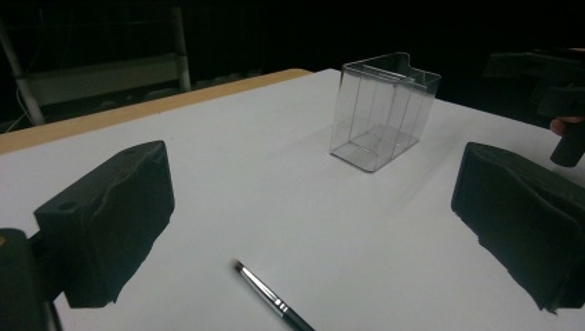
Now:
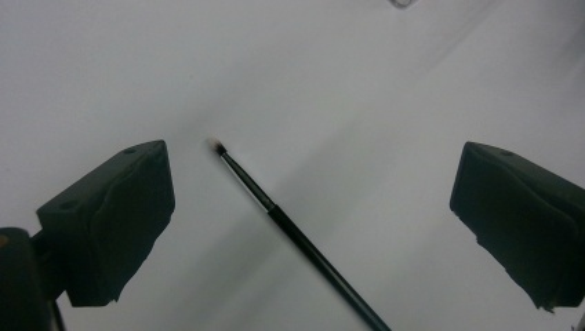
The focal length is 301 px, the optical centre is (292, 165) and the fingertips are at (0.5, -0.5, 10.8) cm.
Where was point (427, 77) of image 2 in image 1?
[403, 211]
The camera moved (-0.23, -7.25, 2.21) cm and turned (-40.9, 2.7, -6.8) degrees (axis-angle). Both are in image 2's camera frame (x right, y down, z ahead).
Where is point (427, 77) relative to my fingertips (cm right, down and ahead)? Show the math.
Match in image 1: (403, 211)
Lens distortion: small
Corrected for the turn = (403, 211) rotated by (40.9, -2.7, 6.8) degrees = (409, -7)
Parallax in y = -7 − 77 = -84 px
Pixels from centre = -7 − 165 = -172 px
Depth = (focal length × move down − pixels from centre × move ahead) ÷ parallax = (301 × (-7.25) − (-172) × 2.21) ÷ (-84) = (-2182.25 − (-380.12)) ÷ (-84) = -1802.13 ÷ (-84) = 21.5 cm
Right of the camera = (x − centre x) × depth ÷ focal length = (427 − 292) × 21.5 ÷ 301 = 9.6 cm
Down from the camera = (y − centre y) × depth ÷ focal length = (77 − 165) × 21.5 ÷ 301 = -6.3 cm
From the fingertips = (right, down, depth) − fingertips = (9.6, -6.3, 21.5) − (0.5, -0.5, 10.8) = (9.1, -5.8, 10.7) cm
Would the fingertips close on that exact spot? no
